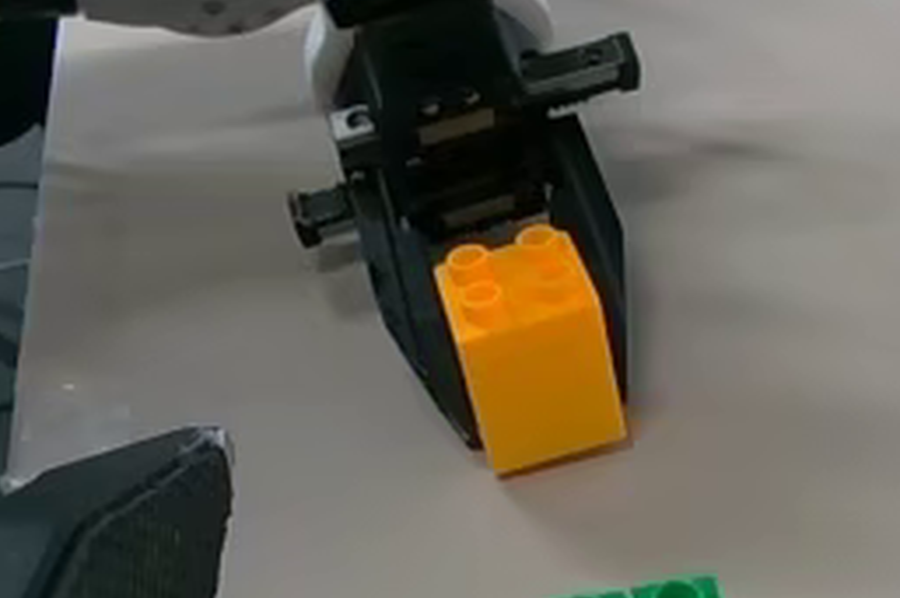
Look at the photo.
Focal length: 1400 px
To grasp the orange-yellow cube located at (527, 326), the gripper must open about 1.2 in.
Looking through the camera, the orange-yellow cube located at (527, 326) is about 11.1 in away.
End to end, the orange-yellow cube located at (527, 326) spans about 1.9 in.
